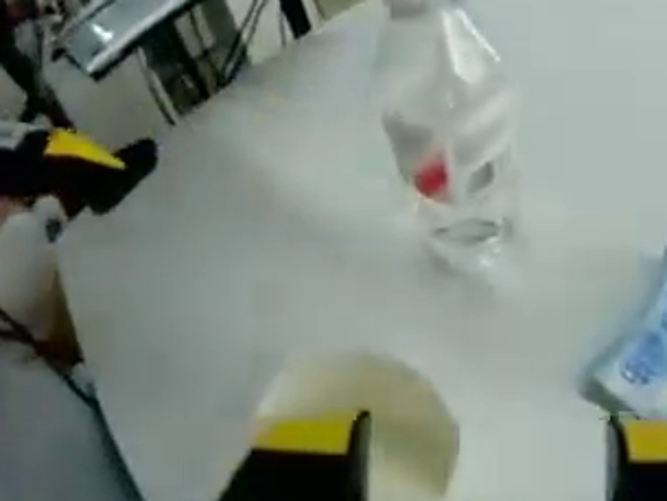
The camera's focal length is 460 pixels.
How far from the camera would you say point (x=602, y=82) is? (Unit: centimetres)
Point (x=602, y=82) appears at a camera distance of 31.6 cm.

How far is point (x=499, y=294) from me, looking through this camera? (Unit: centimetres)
From the lens, point (x=499, y=294) is about 24.0 cm away.

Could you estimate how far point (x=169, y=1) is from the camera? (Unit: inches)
Point (x=169, y=1) appears at a camera distance of 15.9 in.

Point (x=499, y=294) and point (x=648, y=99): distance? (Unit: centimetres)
A string stretched from point (x=499, y=294) to point (x=648, y=99) would measure 21.7 cm.

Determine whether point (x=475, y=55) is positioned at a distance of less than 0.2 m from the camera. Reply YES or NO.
YES.

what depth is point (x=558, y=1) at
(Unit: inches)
Point (x=558, y=1) appears at a camera distance of 16.8 in.

